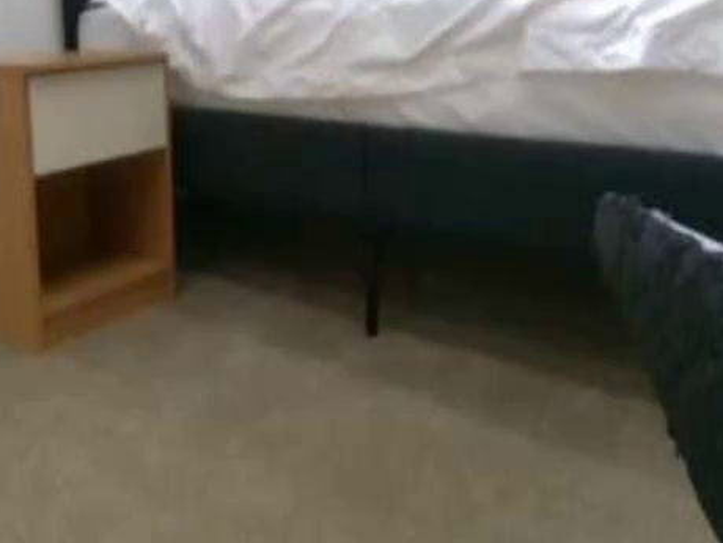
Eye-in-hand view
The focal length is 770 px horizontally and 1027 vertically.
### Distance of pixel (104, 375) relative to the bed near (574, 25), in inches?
around 36.8 in

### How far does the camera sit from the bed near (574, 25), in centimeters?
around 128.6 cm

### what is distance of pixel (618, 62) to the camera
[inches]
around 49.2 in

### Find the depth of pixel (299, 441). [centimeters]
around 121.3 cm

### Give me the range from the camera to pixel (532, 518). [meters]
around 1.072 m

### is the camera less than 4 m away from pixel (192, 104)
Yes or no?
yes

